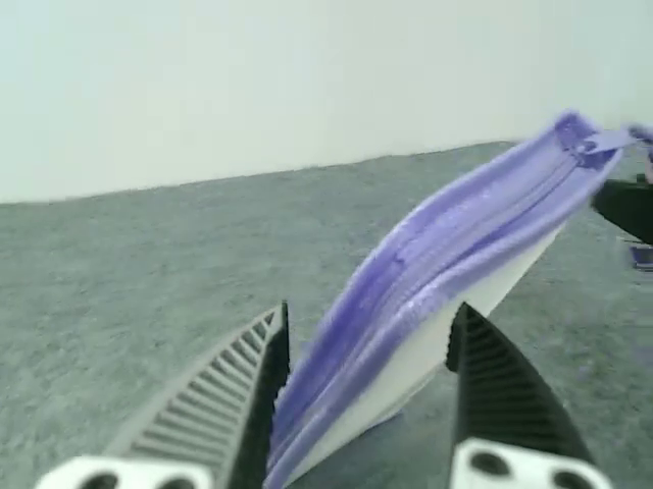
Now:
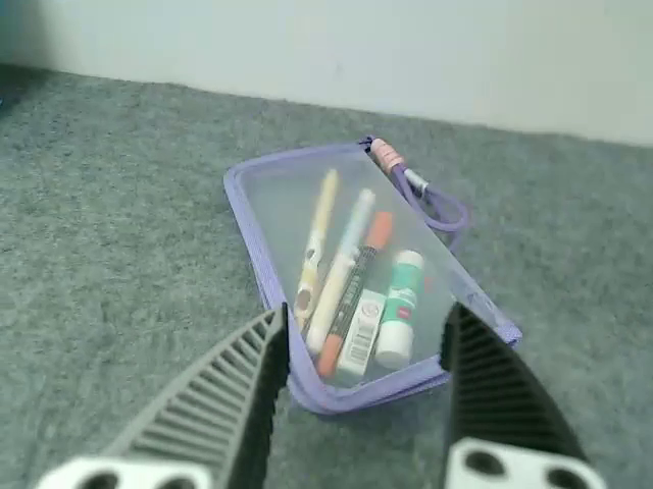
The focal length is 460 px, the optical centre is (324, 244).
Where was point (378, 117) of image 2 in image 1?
[217, 184]
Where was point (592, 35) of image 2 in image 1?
[373, 74]
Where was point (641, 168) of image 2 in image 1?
[448, 168]
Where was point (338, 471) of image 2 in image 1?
out of view
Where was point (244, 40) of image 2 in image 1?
[63, 147]
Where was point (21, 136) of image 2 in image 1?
out of view
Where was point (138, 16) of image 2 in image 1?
out of view
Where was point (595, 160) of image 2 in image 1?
[411, 172]
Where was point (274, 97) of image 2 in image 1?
[112, 190]
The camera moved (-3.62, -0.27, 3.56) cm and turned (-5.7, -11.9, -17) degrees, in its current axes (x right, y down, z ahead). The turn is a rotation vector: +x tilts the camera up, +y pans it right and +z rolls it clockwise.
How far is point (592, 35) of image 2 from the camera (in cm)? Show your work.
Same point in image 1: (373, 74)
Lens distortion: small
Corrected for the turn = (373, 74) rotated by (5.7, 11.9, 17) degrees = (537, 48)
Parallax in x = 537 − 592 = -55 px
Pixels from centre = 537 − 324 = 213 px
Depth = (focal length × move right − pixels from centre × move ahead) ÷ parallax = (460 × (-3.62) − 213 × 3.56) ÷ (-55) = (-1665.2 − 758.28) ÷ (-55) = -2423.48 ÷ (-55) = 44.1 cm
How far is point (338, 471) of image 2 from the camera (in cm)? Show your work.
Same point in image 1: out of view, so can't triangulate
Depth by eye ≈ 22.8 cm
